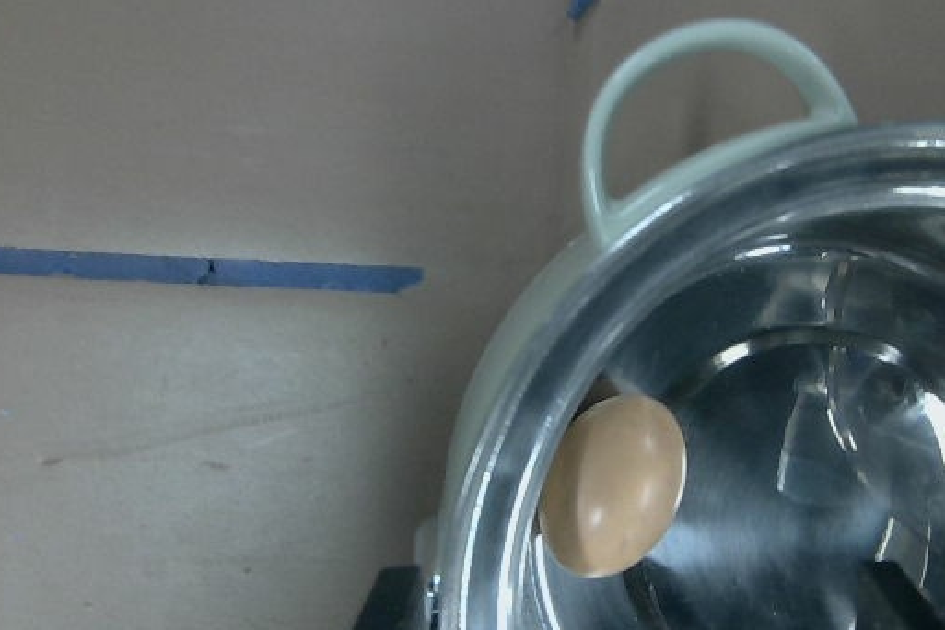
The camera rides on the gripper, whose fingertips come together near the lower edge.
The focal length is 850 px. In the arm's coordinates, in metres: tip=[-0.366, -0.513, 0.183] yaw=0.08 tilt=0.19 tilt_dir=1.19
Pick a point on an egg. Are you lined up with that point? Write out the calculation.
Egg: at (614, 483)
Spot straight below the gripper: (585, 504)
Gap right in the image ~ 0.008 m
Gap up in the image ~ 0.005 m
Image right, in the arm's axes = (cos(yaw), sin(yaw)) = (cos(0.08), sin(0.08)) = (0.997, 0.080)
Image up, in the arm's axes = (-sin(yaw), cos(yaw)) = (-0.080, 0.997)
Move = gap right * image right + gap up * image up = 0.008 * (0.997, 0.080) + 0.005 * (-0.080, 0.997) = (0.008, 0.006) m
Goal = tip + move = (-0.366, -0.513) + (0.008, 0.006) = (-0.358, -0.507) m
Distance to move = sqrt(0.008**2 + 0.006**2) = 0.010 m
Lined up (within 0.02 m)? 0.010 < 0.02, so yes
